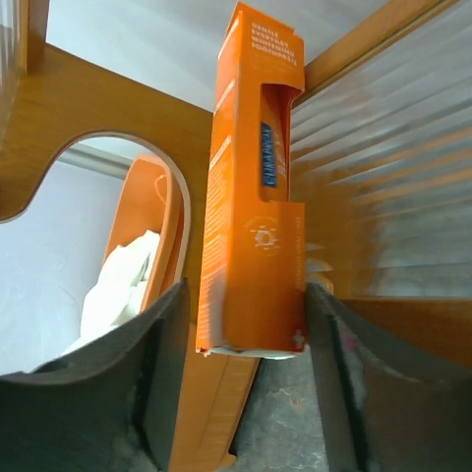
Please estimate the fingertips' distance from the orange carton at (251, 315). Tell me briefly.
The distance from the fingertips to the orange carton at (251, 315) is 13 mm.
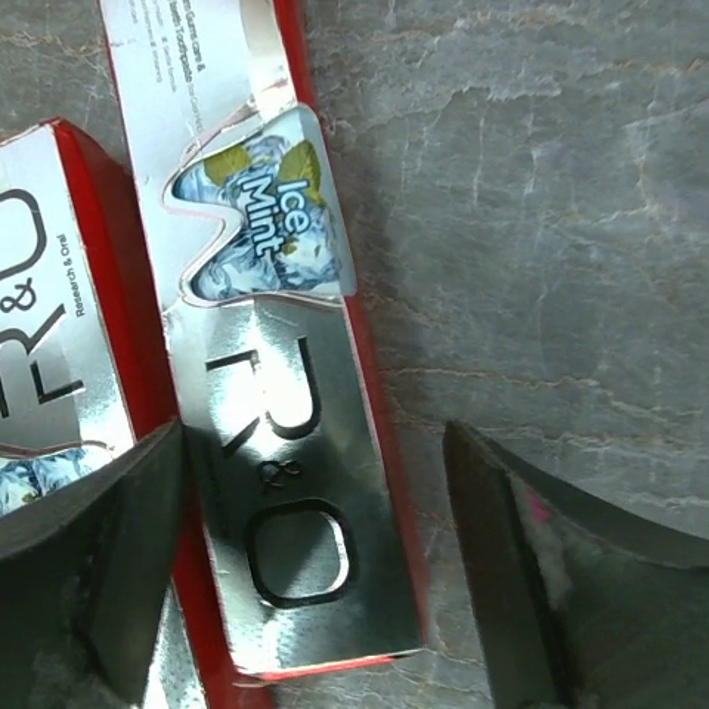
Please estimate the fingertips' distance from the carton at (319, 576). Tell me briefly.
The distance from the fingertips to the carton at (319, 576) is 34 mm.
